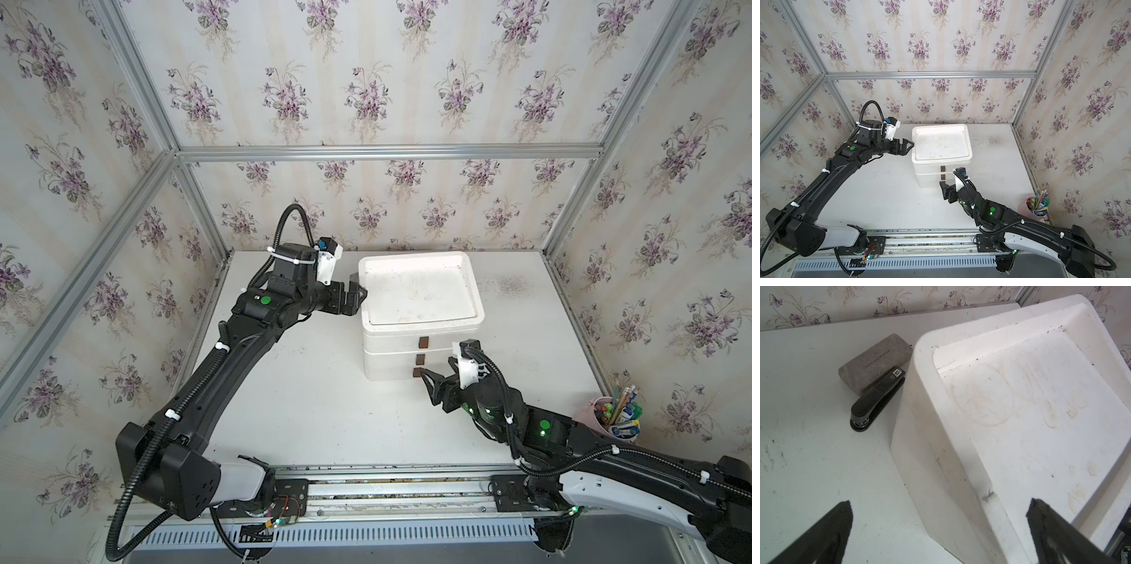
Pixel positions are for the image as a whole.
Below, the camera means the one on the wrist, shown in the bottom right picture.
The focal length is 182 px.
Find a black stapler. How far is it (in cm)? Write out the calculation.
Location: (876, 399)
Endpoints: (852, 427), (899, 367)
Apparent size = sqrt((899 - 852)^2 + (427 - 367)^2) = 76 px
Real size: about 15.1 cm
Distance = focal length * real size / apparent size = 182 * 15.1 / 76 = 36.2 cm
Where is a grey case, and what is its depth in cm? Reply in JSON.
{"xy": [873, 362], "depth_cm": 38.9}
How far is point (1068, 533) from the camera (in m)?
0.07
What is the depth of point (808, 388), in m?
0.36
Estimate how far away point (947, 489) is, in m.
0.15
